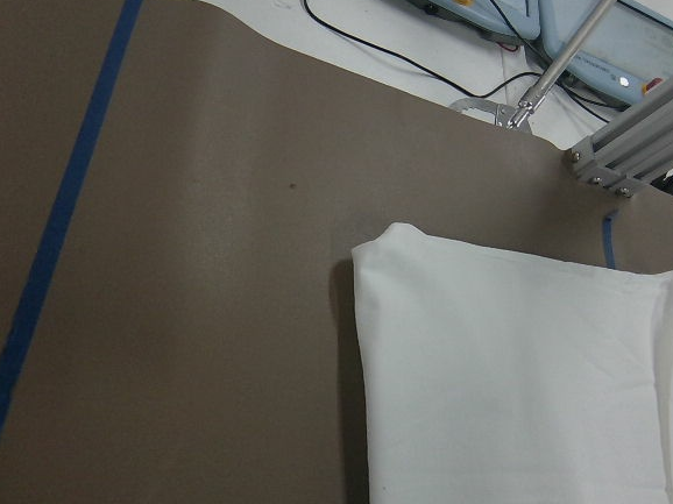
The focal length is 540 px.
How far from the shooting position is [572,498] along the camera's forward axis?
0.335 meters

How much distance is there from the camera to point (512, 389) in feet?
1.151

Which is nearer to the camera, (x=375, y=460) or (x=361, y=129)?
(x=375, y=460)

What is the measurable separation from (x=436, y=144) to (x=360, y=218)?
0.103m

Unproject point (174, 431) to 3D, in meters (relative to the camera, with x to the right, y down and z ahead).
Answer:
(-0.078, 0.086, 0.259)

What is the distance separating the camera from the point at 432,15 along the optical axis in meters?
0.666

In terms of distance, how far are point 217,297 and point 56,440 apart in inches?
3.98

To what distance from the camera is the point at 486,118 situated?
1.959 feet

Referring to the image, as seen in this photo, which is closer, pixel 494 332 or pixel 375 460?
pixel 375 460

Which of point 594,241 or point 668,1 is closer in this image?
point 594,241

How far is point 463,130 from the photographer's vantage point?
43.7 centimetres

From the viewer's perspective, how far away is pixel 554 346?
38.0 cm

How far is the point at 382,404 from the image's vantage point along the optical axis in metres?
0.307

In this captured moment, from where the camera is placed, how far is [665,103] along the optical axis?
39.9 cm

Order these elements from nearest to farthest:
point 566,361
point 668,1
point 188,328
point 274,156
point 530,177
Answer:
point 188,328, point 274,156, point 566,361, point 530,177, point 668,1

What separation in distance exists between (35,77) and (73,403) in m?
0.185

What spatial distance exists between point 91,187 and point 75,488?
15.0 cm

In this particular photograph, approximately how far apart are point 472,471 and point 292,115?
25.3cm

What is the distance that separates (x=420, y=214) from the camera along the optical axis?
38.3cm

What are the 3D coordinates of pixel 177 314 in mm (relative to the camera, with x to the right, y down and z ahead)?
(-83, 33, 283)

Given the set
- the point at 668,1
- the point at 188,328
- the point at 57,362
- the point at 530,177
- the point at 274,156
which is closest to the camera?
the point at 57,362

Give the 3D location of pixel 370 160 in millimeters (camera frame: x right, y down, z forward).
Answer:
(24, -65, 384)

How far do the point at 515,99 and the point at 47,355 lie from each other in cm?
59.4
